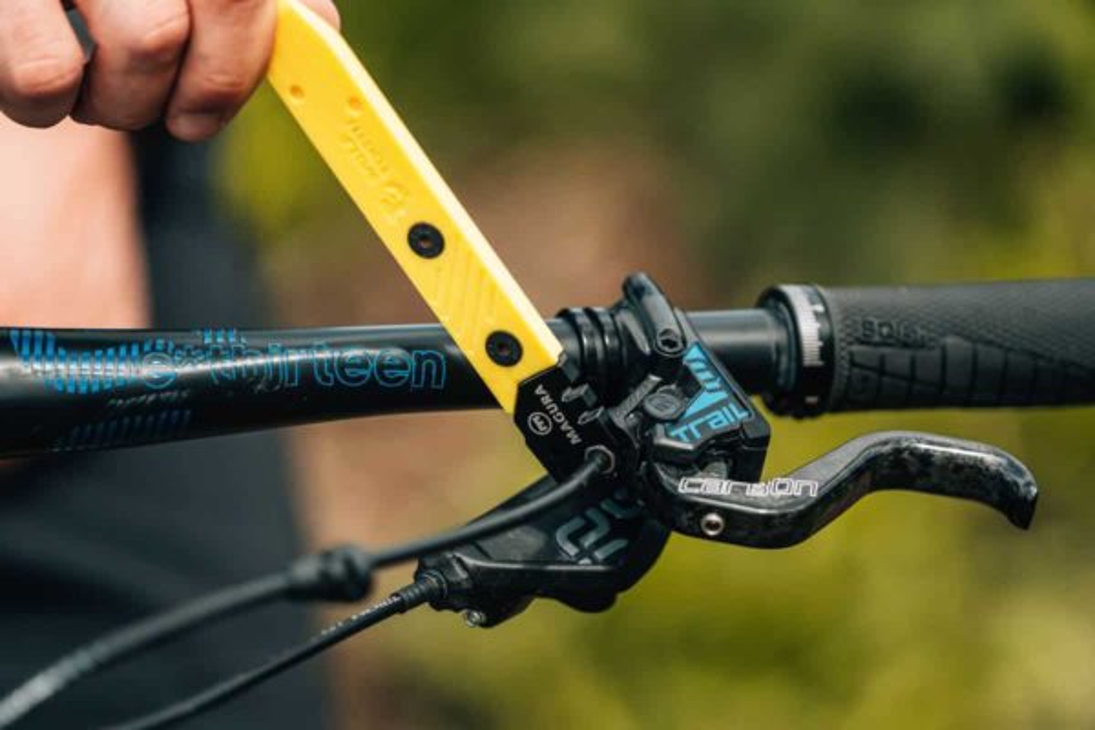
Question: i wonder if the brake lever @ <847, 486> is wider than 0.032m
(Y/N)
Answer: N

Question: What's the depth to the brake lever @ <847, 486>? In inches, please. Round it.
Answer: The camera is 24in from the brake lever @ <847, 486>.

